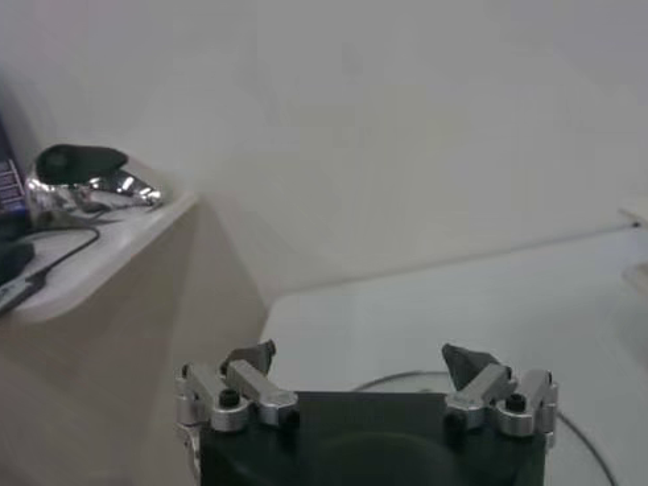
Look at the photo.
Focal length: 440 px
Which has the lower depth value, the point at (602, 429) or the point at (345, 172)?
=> The point at (602, 429).
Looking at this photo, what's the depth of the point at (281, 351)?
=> 58 cm.
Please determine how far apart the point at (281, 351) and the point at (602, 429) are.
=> 37 cm.
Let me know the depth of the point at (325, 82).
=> 61 cm.
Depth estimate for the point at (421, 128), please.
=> 62 cm.
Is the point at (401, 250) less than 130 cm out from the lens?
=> Yes.
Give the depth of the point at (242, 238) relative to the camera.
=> 71 cm.
